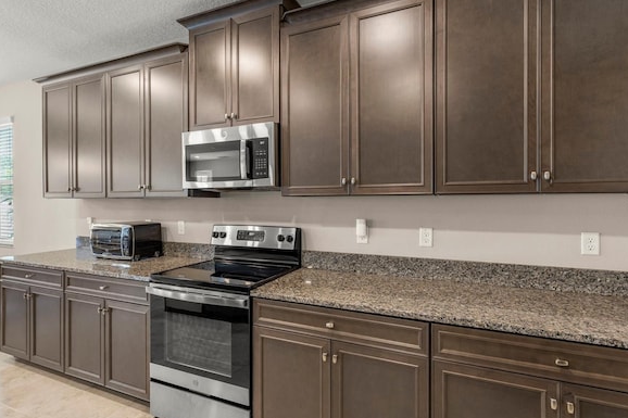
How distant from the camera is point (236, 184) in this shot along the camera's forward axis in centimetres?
235

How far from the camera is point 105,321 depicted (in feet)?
8.27

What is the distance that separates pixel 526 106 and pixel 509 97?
0.30 feet

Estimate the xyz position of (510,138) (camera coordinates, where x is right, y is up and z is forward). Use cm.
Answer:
(94, 34, 168)

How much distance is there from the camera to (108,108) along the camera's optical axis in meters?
3.00

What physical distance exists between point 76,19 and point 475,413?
351cm

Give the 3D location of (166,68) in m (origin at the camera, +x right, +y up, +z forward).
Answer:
(-1.11, 1.06, 2.69)

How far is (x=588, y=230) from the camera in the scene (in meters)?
1.83

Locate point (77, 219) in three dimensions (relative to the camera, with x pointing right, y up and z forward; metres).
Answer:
(-2.52, -0.11, 3.82)

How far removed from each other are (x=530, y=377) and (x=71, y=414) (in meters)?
2.76

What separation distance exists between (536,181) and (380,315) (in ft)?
3.14

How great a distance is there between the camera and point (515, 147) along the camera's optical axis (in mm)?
1673

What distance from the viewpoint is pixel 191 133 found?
8.25 ft

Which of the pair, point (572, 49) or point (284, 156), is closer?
point (572, 49)

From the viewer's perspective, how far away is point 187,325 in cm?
218

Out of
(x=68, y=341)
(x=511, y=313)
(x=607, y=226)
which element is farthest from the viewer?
(x=68, y=341)

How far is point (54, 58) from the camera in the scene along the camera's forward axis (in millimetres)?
3411

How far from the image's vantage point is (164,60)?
269 centimetres

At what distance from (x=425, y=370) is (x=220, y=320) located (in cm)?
115

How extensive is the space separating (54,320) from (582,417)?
3.37 m

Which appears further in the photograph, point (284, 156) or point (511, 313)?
point (284, 156)

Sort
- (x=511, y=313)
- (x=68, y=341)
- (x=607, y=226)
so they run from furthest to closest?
(x=68, y=341) > (x=607, y=226) > (x=511, y=313)

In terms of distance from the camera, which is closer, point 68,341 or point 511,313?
point 511,313
